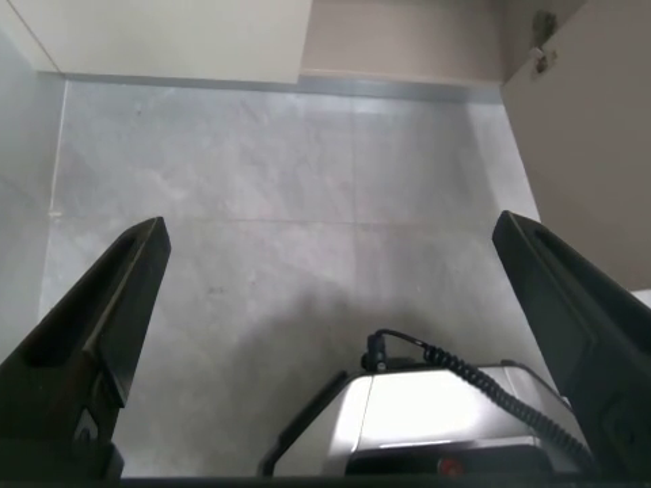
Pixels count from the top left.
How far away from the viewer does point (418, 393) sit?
21.9 inches
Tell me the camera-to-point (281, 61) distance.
27.0 inches
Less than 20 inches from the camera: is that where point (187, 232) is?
no
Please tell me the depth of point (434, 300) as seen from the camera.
32.7 inches
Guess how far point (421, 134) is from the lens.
35.1 inches
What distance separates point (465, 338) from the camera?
32.7 inches
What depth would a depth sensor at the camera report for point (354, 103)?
34.8 inches
